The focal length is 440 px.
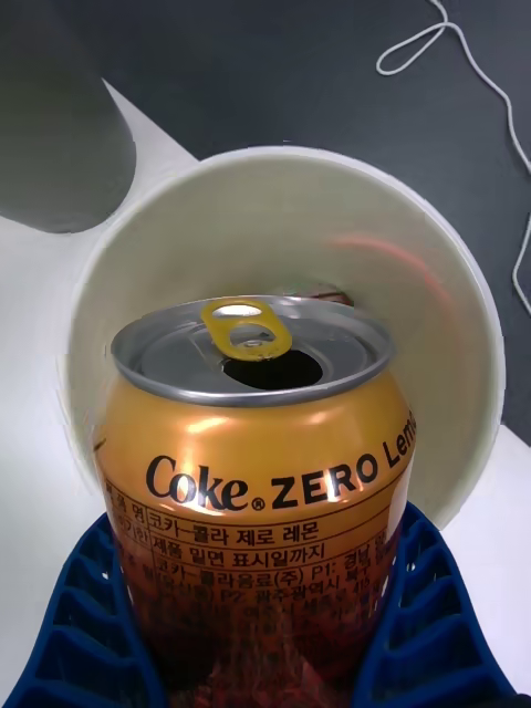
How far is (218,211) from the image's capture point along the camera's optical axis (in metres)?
0.242

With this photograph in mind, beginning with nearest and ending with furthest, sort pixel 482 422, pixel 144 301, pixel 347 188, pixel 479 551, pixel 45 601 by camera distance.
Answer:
pixel 482 422 → pixel 347 188 → pixel 144 301 → pixel 479 551 → pixel 45 601

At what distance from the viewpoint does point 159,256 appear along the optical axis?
25.3cm

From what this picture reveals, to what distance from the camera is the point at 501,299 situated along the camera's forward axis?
1.103 m

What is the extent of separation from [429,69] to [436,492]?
1335 mm

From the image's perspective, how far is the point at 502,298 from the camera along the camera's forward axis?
3.619 feet

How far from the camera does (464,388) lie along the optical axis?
0.212 meters

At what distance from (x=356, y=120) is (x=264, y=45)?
34.9 cm

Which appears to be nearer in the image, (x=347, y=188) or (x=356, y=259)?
(x=347, y=188)

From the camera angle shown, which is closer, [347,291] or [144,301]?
[144,301]

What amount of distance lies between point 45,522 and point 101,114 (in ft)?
1.333

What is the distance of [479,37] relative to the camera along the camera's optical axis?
1155 mm

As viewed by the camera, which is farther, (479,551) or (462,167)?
(462,167)

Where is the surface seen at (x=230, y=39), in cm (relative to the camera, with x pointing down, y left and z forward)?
(-91.7, 8.7, 123.7)

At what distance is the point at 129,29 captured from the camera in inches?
49.68

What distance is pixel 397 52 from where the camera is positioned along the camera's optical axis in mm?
1182

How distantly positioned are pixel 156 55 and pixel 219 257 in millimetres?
1284

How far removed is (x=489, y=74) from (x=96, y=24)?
1124mm

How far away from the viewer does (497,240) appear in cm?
111.5

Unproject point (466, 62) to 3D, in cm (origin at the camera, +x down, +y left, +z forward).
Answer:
(-79.5, -55.2, 115.6)

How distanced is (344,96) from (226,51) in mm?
370

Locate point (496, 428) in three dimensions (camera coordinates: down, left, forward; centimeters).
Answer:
(3.0, -9.8, 18.0)

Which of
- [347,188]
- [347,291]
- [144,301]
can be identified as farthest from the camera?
[347,291]
